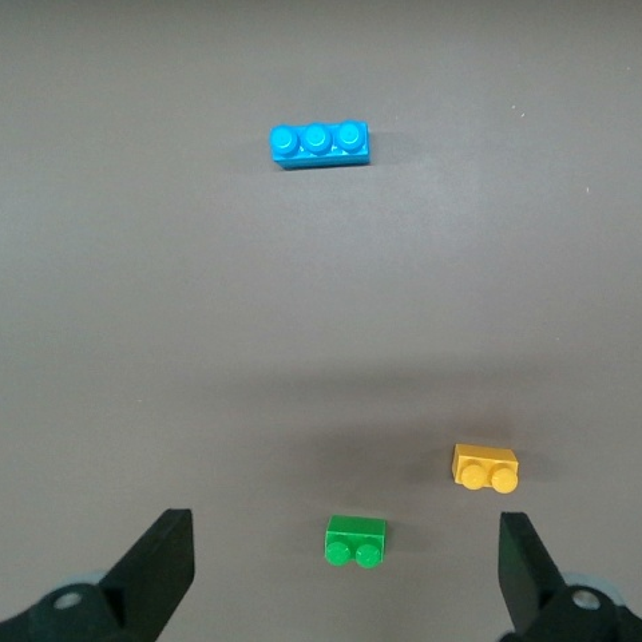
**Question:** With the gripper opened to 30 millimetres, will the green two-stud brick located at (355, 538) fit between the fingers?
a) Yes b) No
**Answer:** b) No

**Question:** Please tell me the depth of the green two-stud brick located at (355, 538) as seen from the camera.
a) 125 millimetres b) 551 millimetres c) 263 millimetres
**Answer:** b) 551 millimetres

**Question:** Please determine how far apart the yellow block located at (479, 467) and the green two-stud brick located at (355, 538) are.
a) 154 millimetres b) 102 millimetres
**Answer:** a) 154 millimetres

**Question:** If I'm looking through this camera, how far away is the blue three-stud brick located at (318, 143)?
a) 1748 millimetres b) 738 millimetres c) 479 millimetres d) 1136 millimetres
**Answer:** c) 479 millimetres

